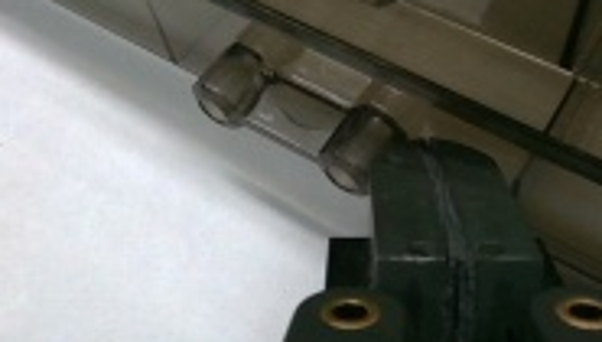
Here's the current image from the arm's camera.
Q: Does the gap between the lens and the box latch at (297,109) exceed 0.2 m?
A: nope
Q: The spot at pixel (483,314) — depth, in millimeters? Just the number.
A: 73
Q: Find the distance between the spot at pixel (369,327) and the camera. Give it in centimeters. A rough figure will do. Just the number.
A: 7
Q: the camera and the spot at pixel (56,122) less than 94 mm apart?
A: nope
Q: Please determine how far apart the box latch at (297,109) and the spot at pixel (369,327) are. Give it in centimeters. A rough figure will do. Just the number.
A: 4
